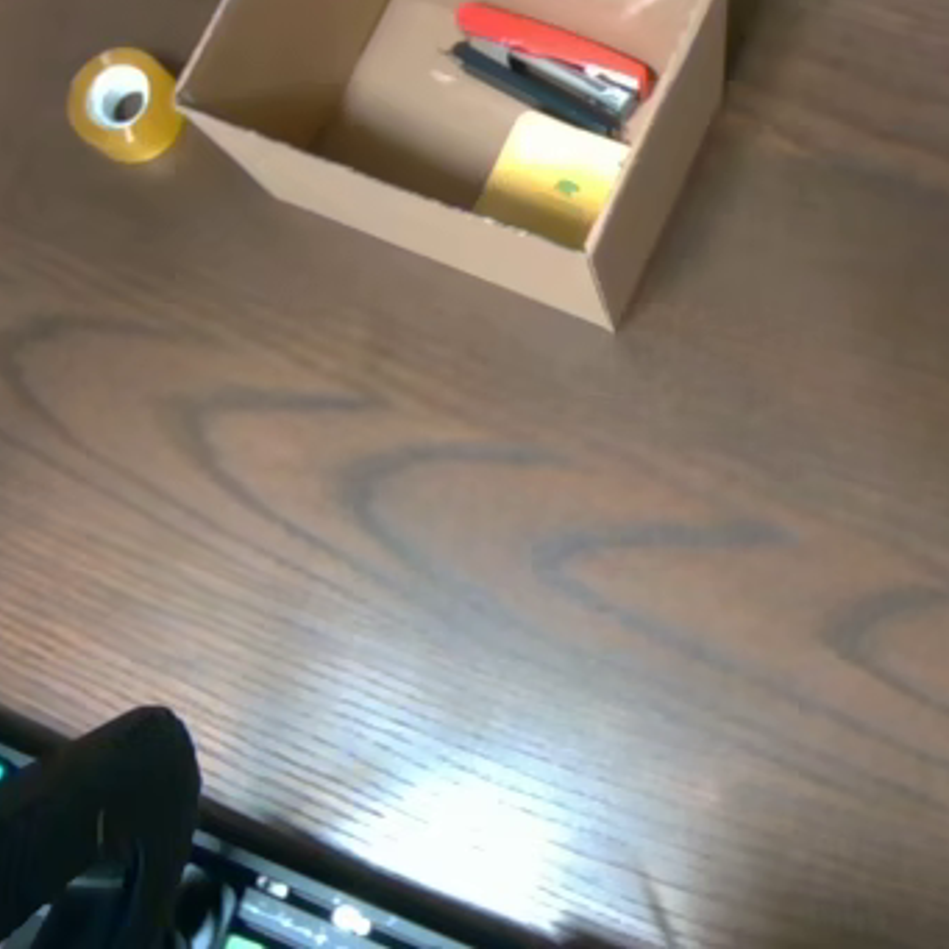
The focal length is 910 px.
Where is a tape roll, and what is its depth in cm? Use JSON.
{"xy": [129, 123], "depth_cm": 45.5}
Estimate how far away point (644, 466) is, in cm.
42.4
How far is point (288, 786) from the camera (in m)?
0.414
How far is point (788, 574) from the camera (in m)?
0.409
